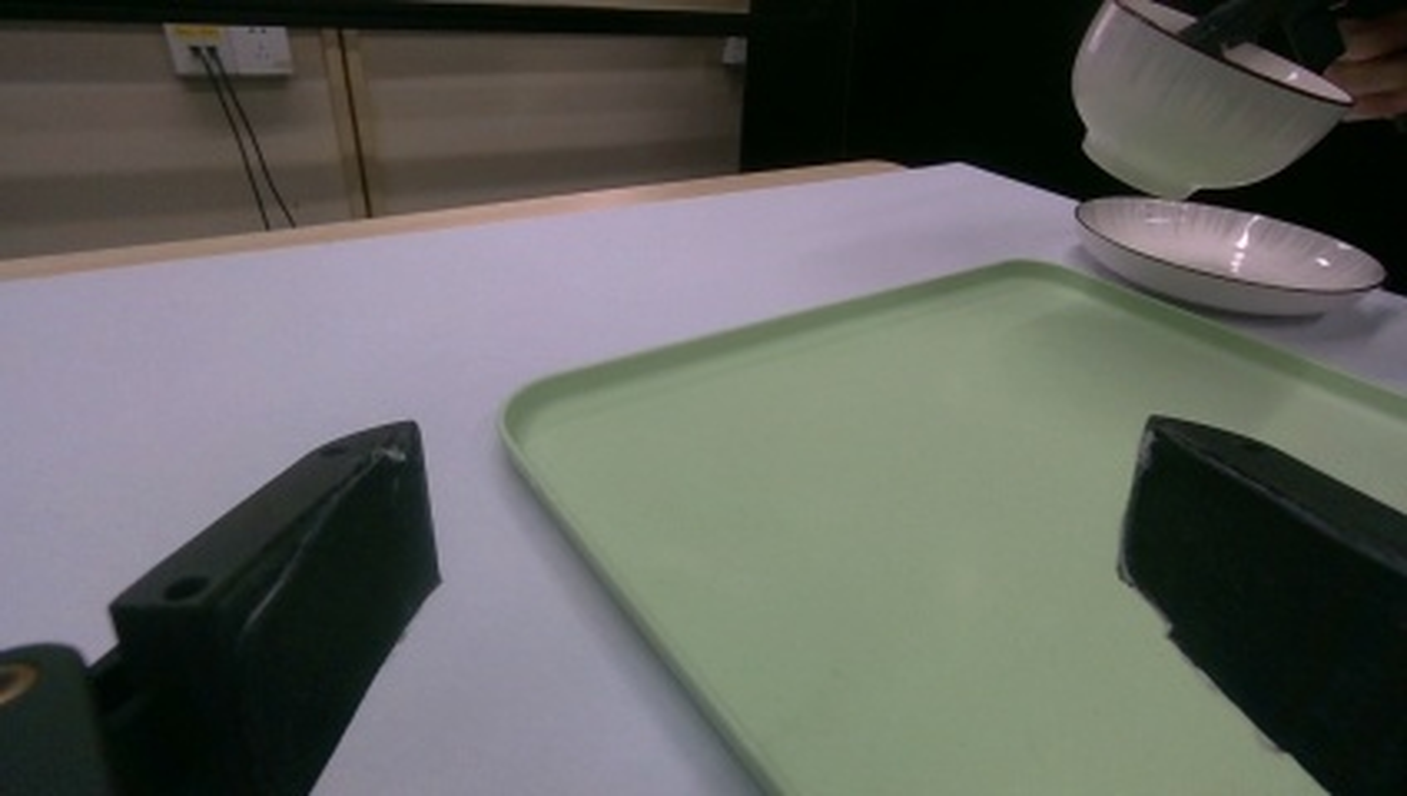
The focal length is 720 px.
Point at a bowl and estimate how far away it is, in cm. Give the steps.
Pixel: (1199, 121)
Edges: (1075, 63), (1293, 161)
Apparent size = sqrt((1293 - 1075)^2 + (161 - 63)^2) = 239 px
Actual size ≈ 10.4 cm
Distance from the camera = focal length * actual size / apparent size = 720 * 10.4 / 239 = 31.3 cm
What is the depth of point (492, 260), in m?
0.425
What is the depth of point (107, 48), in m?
1.138
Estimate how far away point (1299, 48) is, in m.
0.353
